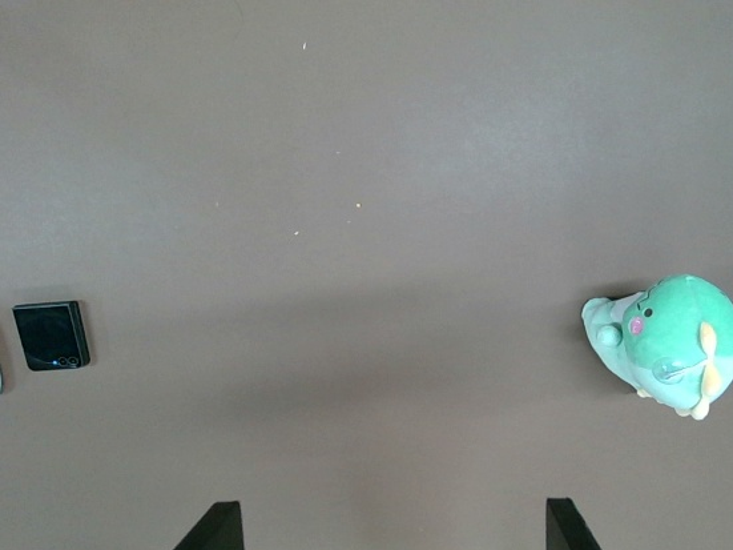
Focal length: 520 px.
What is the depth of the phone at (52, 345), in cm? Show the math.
Real size ≈ 8.4 cm
Edge pixels: (45, 303), (57, 370)
Apparent size = √((57 − 45)² + (370 − 303)²) = 68 px
Depth = focal length × real size ÷ apparent size = 520 × 8.4 ÷ 68 = 64.2 cm
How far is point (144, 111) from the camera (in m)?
0.582
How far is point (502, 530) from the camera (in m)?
0.681
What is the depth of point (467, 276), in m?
0.611
